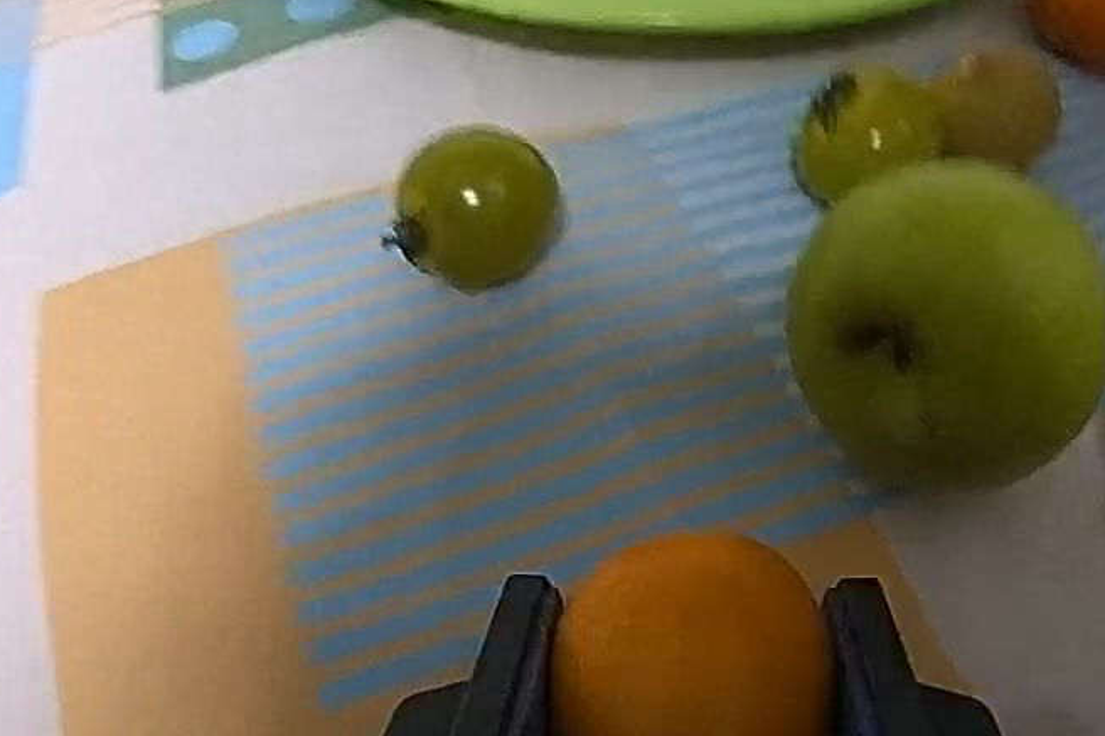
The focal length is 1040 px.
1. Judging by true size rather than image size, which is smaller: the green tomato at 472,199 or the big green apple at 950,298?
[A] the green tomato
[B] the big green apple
A
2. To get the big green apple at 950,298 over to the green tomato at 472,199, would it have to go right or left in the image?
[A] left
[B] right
A
